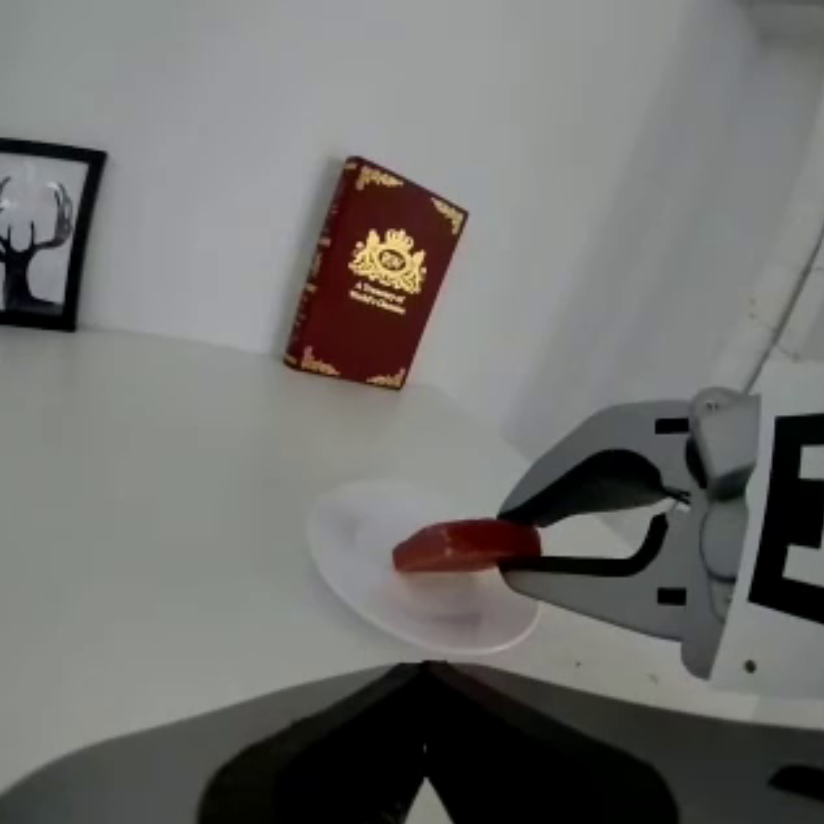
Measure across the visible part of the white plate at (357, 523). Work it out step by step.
Real size ≈ 15.1 cm
Opposite edges: (311, 512), (534, 623)
Size in pixels = √((534 - 311)² + (623 - 512)²) = 249 px
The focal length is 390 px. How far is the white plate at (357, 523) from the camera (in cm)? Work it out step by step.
Depth = focal length · real size / size in pixels = 390 · 15.1 / 249 = 23.7 cm
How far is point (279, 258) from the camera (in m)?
0.458
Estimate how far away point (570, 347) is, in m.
0.772
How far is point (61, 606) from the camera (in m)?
0.126
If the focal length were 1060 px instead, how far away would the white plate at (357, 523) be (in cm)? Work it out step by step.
Depth = focal length · real size / size in pixels = 1060 · 15.1 / 249 = 64.3 cm
